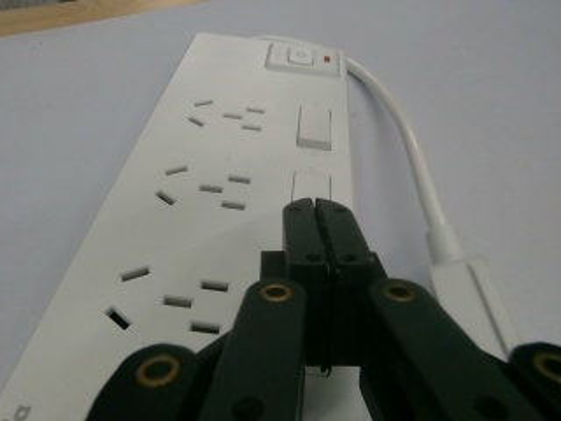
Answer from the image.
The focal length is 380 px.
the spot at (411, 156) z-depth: 6.3 inches.
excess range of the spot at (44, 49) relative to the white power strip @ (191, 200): 4.2 inches.
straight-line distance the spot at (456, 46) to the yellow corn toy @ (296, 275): Not found.
